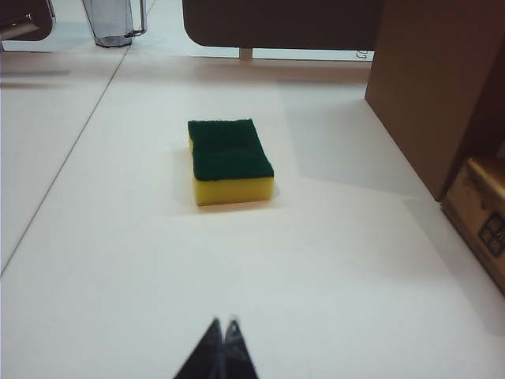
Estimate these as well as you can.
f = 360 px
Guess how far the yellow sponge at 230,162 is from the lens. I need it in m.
0.32 m
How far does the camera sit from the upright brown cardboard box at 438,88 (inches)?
13 in
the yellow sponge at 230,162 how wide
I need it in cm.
7 cm
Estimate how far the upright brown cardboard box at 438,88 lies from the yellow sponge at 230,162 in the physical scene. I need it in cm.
20 cm
